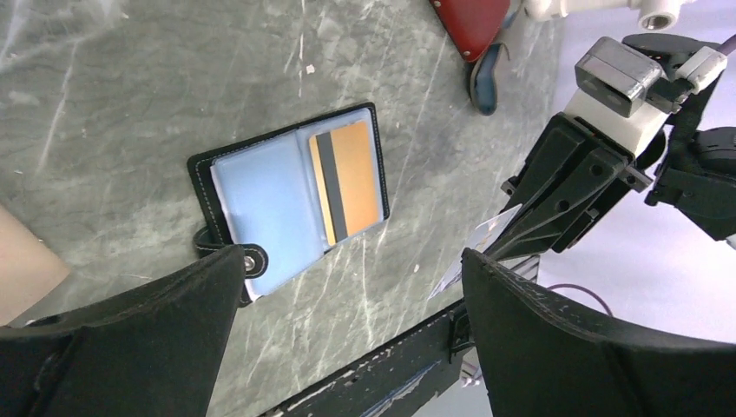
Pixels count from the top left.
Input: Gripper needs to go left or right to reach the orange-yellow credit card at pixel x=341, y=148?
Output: Left
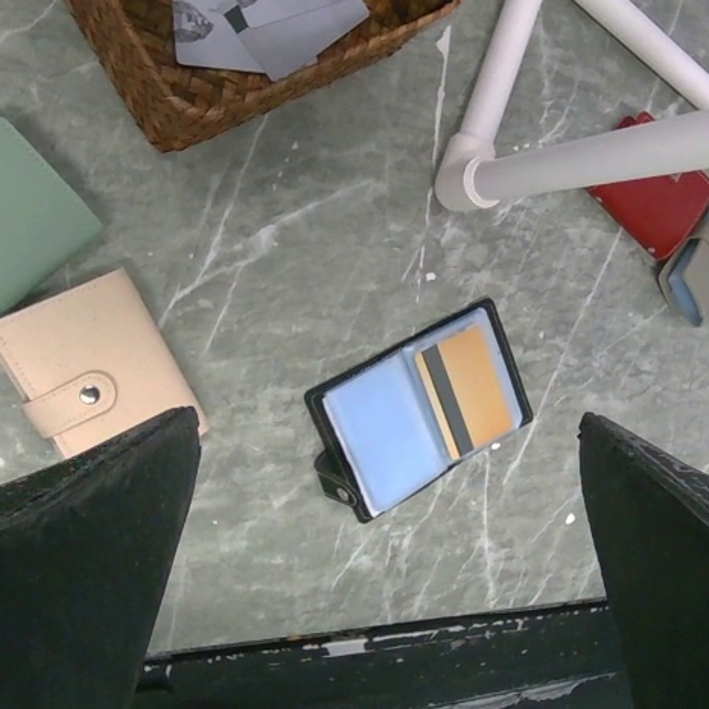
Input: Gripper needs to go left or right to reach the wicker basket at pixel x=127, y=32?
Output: Left
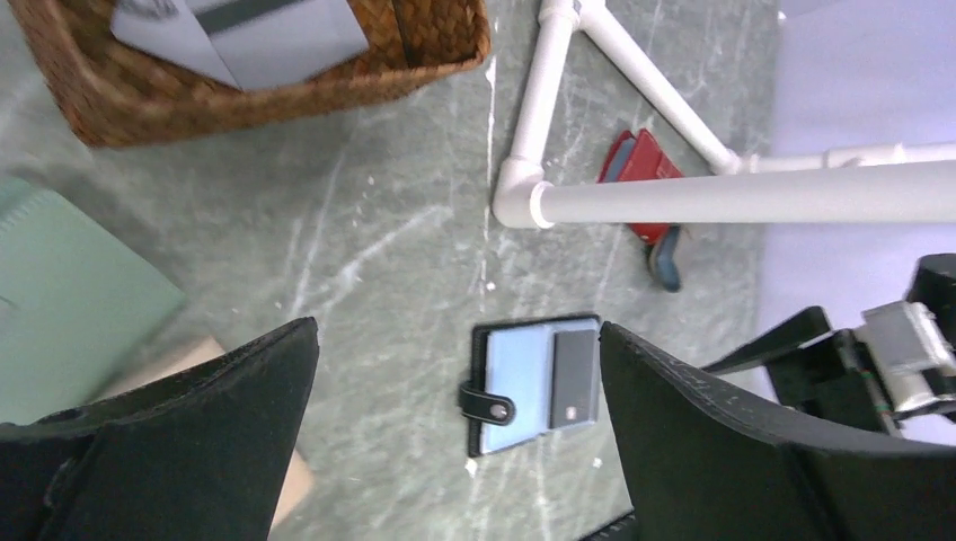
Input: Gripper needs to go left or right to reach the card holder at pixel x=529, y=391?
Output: Right
